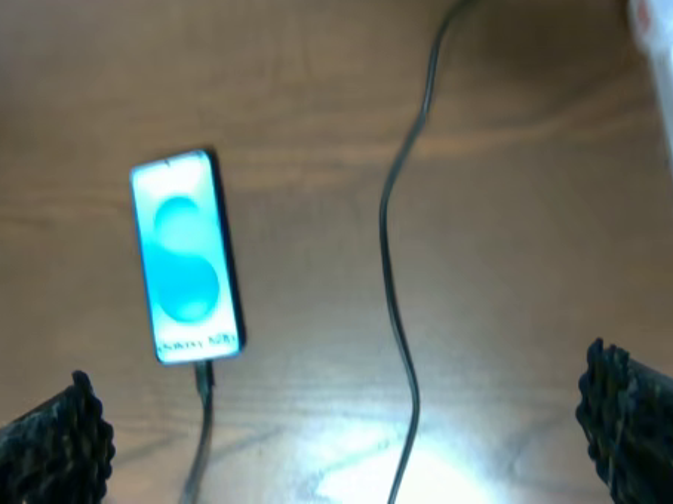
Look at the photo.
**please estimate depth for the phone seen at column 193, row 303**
From the lens, the phone seen at column 193, row 303 is about 0.369 meters away.

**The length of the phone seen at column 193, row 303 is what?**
The object referred to as the phone seen at column 193, row 303 is roughly 0.158 meters long.

